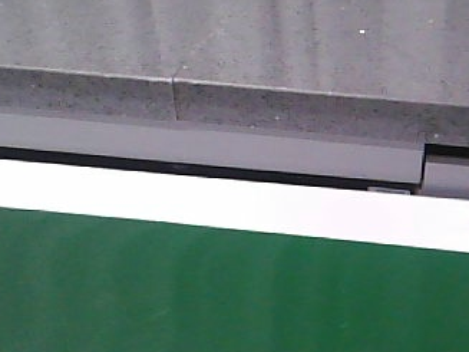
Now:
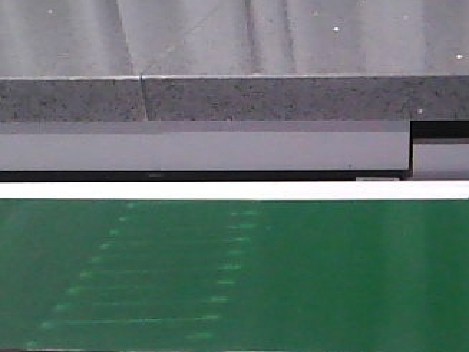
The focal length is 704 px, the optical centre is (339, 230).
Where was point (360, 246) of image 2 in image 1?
[371, 297]
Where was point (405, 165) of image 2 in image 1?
[416, 180]
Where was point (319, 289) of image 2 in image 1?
[332, 344]
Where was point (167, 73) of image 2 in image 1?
[198, 78]
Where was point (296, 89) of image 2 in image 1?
[319, 105]
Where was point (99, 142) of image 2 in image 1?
[128, 134]
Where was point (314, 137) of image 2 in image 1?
[333, 147]
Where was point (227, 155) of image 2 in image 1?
[248, 156]
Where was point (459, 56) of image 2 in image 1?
out of view
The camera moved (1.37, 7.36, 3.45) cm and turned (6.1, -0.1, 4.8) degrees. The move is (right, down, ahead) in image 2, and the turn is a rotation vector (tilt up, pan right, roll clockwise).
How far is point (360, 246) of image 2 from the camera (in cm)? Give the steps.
Same point in image 1: (371, 297)
Lens distortion: small
Corrected for the turn = (371, 297) rotated by (-6.1, 0.1, -4.8) degrees = (382, 371)
Parallax in y = 371 - 246 = 125 px
Pixels from centre = 371 - 230 = 141 px
Depth = (focal length · move down - pixels from centre · move ahead) / parallax = (704 · 7.36 - 141 · 3.45) / 125 = (5181.44 - 486.45) / 125 = 4694.99 / 125 = 37.6 cm
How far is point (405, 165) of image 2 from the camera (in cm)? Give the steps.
Same point in image 1: (416, 180)
Lens distortion: small
Corrected for the turn = (416, 180) rotated by (-6.1, 0.1, -4.8) degrees = (416, 249)
Parallax in y = 249 - 165 = 84 px
Pixels from centre = 249 - 230 = 19 px
Depth = (focal length · move down - pixels from centre · move ahead) / parallax = (704 · 7.36 - 19 · 3.45) / 84 = (5181.44 - 65.55) / 84 = 5115.89 / 84 = 60.9 cm
